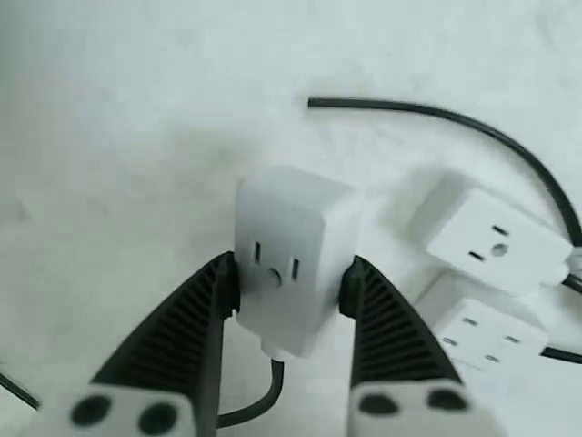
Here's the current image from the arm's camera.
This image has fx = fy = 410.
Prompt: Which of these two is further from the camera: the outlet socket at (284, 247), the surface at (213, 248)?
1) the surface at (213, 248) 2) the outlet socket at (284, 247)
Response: 1)

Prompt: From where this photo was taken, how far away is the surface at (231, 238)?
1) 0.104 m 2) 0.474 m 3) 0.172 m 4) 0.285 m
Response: 3)

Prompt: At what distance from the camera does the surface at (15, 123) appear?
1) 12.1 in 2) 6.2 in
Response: 2)

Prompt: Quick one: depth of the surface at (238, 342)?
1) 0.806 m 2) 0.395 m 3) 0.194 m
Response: 3)

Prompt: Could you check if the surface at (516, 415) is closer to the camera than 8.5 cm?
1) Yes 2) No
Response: 2)

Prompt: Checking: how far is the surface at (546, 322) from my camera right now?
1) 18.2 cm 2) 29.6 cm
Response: 1)

